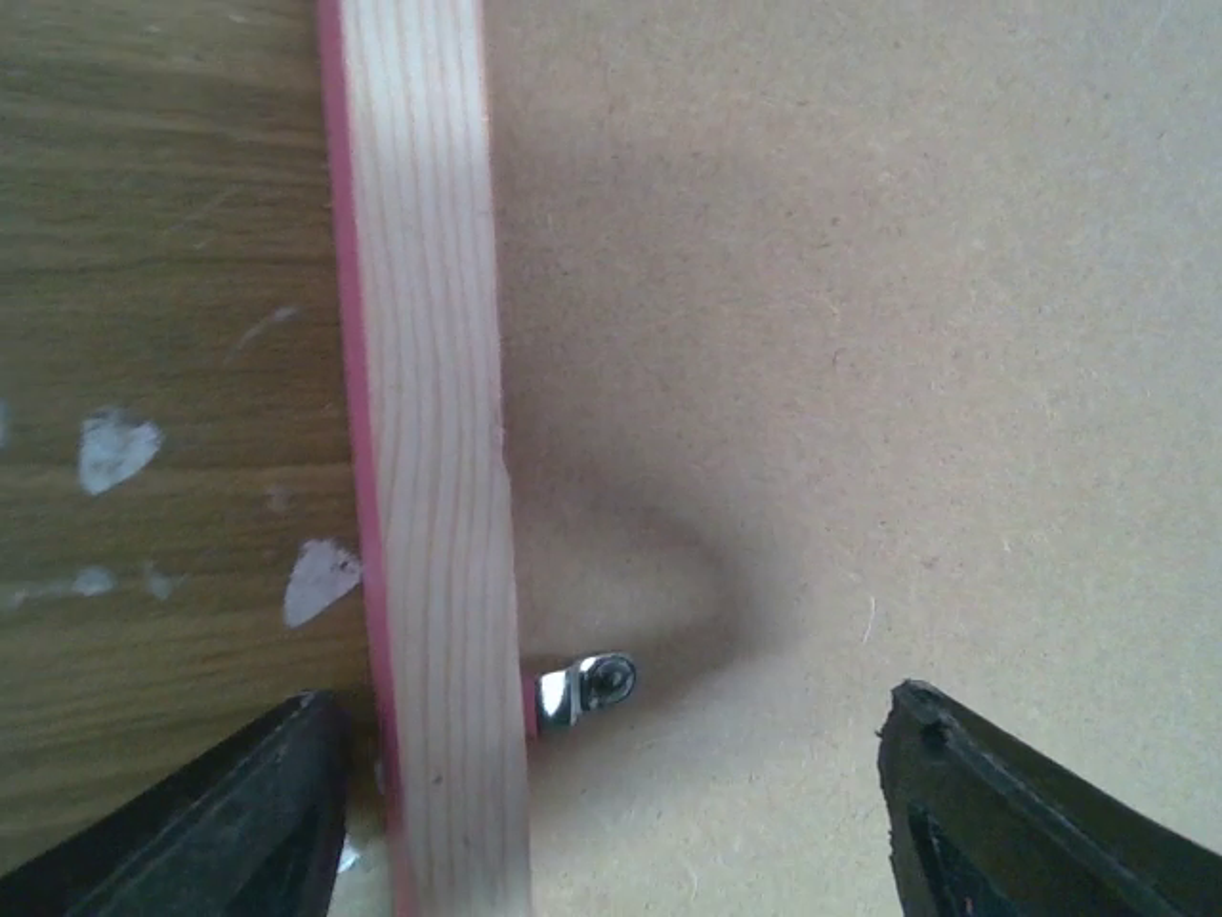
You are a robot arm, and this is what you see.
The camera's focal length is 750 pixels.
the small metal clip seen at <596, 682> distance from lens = 113 millimeters
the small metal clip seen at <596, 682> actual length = 16 millimeters
